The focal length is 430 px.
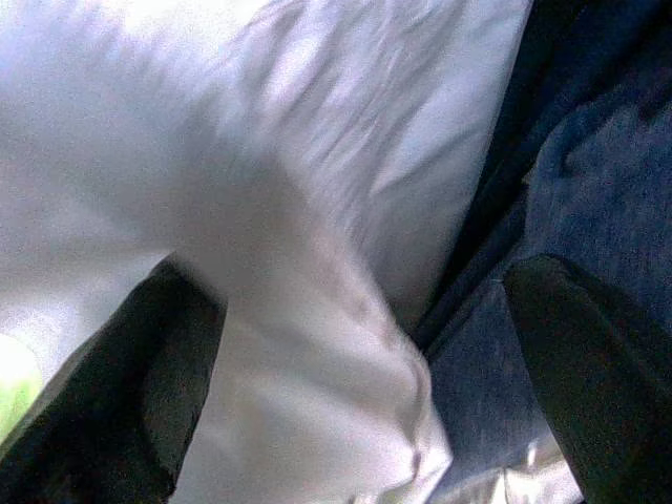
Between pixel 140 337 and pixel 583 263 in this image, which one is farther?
pixel 583 263

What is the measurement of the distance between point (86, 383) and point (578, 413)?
0.259 ft

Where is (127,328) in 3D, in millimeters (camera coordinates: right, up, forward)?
(-33, -13, 67)

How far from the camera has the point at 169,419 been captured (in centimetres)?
7.2

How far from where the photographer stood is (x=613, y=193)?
0.105 meters

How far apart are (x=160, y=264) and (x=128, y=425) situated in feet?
0.117

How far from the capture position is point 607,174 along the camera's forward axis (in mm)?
111

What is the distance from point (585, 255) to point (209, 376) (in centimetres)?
9.2

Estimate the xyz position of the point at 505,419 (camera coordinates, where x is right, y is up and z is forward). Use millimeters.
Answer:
(50, -51, 125)

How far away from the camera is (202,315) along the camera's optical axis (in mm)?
86

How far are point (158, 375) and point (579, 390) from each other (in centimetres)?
7.1

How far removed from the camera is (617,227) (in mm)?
97

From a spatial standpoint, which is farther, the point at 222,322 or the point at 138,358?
the point at 222,322

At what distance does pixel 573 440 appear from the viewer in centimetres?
7.6

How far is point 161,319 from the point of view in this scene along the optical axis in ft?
0.231

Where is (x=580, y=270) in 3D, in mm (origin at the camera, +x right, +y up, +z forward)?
(49, -5, 85)

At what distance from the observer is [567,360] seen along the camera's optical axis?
7.7 cm

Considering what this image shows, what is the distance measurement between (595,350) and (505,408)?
0.065 metres

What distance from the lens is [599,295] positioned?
7.4 centimetres

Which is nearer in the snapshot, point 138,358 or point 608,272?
point 138,358
